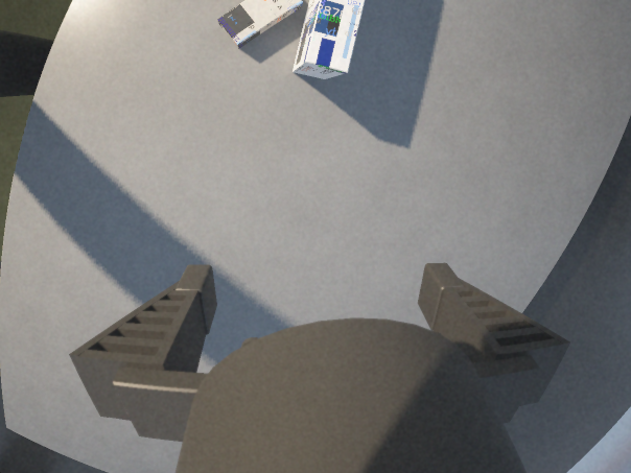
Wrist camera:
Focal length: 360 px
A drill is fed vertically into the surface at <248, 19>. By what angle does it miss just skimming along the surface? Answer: Roughly 90°
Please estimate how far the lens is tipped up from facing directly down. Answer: Roughly 24°
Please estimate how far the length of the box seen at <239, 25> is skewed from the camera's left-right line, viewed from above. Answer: Roughly 34°
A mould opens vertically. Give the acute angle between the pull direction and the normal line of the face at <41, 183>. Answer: Roughly 0°
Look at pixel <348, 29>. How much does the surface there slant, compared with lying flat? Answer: Roughly 0°
